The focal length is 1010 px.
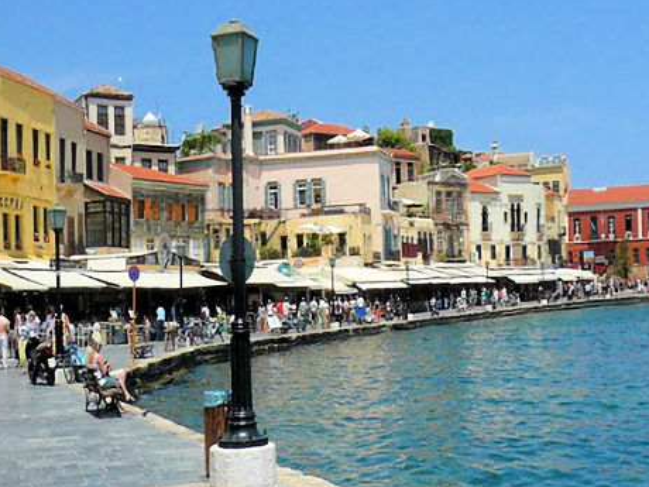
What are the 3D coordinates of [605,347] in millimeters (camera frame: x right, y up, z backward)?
(10613, -3939, -37563)

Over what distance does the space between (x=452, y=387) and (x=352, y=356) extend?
1067cm

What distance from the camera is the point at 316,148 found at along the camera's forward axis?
77114 millimetres

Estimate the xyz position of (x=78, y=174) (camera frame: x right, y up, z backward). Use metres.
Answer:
(-10.19, 2.87, -42.49)

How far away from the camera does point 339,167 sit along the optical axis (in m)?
63.7

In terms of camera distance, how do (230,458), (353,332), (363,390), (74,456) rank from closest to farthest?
(230,458), (74,456), (363,390), (353,332)

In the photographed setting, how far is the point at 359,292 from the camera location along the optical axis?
175 ft

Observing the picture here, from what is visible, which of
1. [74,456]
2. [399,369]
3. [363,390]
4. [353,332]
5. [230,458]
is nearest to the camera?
[230,458]

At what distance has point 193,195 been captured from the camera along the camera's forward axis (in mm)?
53704

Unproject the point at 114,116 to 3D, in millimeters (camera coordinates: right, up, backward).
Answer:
(-11771, 7148, -57587)

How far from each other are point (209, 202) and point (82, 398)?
41417 millimetres

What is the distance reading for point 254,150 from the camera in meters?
68.7

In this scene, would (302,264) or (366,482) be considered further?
(302,264)

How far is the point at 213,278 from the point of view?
42.2 m

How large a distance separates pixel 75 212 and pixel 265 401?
22264 mm

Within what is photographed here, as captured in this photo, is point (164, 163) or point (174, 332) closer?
point (174, 332)

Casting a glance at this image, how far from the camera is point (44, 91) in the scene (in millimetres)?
40423

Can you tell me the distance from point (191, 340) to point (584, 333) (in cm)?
2133

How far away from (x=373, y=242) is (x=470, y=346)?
24230 mm

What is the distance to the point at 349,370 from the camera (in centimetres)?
2981

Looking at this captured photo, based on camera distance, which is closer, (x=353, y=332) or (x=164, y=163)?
(x=353, y=332)

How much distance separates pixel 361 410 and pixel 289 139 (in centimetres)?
5073

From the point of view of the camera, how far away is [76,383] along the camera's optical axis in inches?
796
